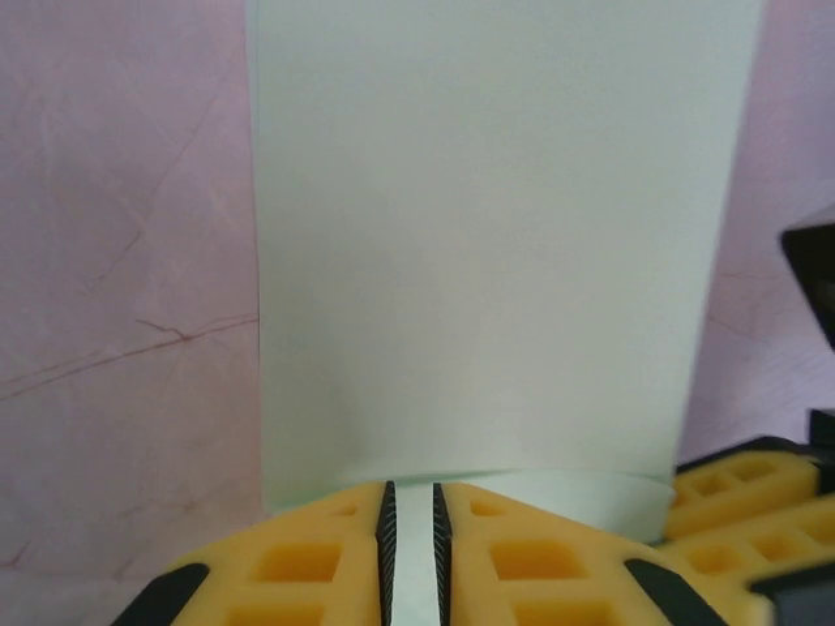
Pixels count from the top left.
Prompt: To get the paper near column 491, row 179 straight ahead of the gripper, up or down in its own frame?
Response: up

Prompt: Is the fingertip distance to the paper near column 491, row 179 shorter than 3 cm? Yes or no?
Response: no

